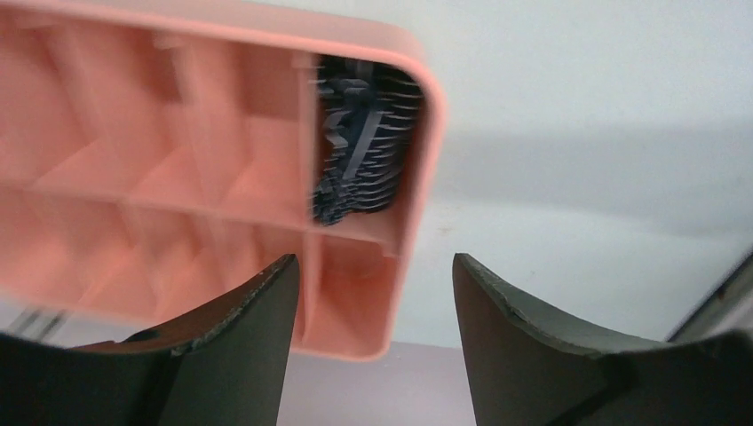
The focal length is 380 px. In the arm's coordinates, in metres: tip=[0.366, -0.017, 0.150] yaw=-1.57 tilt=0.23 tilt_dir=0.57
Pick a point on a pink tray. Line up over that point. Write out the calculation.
Pink tray: pixel (161, 139)
Where the gripper would land: (395, 155)
Error right in the picture ≈ -0.169 m
Error up in the picture ≈ -0.019 m, ignoring height (the point only appears above the landing spot because of the viewpoint)
Picture right, in the arm's axes = (cos(yaw), sin(yaw)) = (cos(-1.57), sin(-1.57)) = (0.001, -1.000)
Picture up, in the arm's axes = (-sin(yaw), cos(yaw)) = (1.000, 0.001)
Move = error right × picture right + error up × picture up = -0.169 × (0.001, -1.000) + (-0.019) × (1.000, 0.001) = (-0.019, 0.169) m
New position = tip + move = (0.366, -0.017) + (-0.019, 0.169) = (0.347, 0.152) m
Length of the move = √((-0.019)² + 0.169²) = 0.170 m
Already lined up (within 0.02 m)? 0.170 ≥ 0.02, so no
